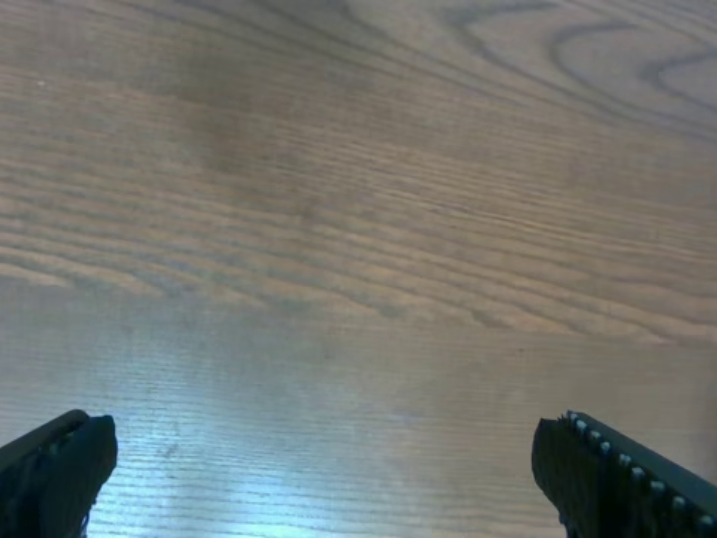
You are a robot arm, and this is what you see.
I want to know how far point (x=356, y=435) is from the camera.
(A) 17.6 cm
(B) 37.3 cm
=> B
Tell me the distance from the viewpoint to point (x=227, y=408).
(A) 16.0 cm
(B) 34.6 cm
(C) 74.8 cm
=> B
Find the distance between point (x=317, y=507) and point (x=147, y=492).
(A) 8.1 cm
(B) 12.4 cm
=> B
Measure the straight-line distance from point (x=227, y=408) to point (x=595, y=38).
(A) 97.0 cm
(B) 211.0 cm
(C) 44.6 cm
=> C
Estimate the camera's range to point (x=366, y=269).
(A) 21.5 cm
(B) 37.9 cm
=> B
